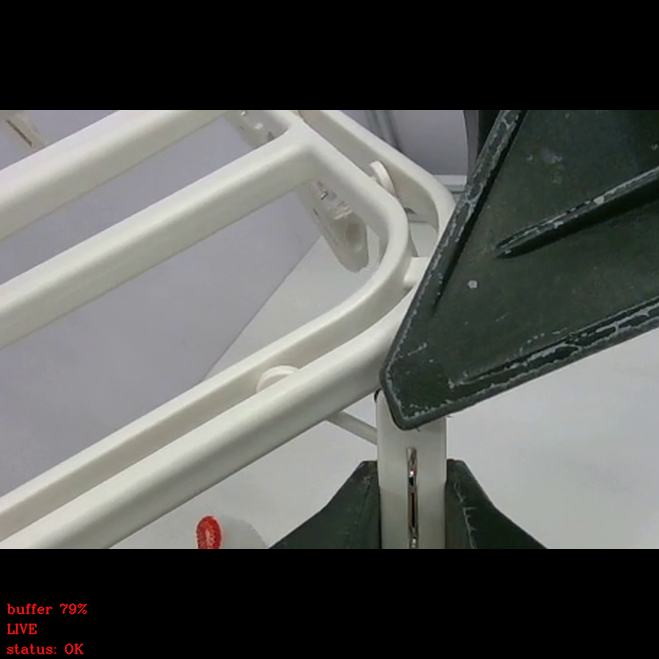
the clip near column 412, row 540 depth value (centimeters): 12.0
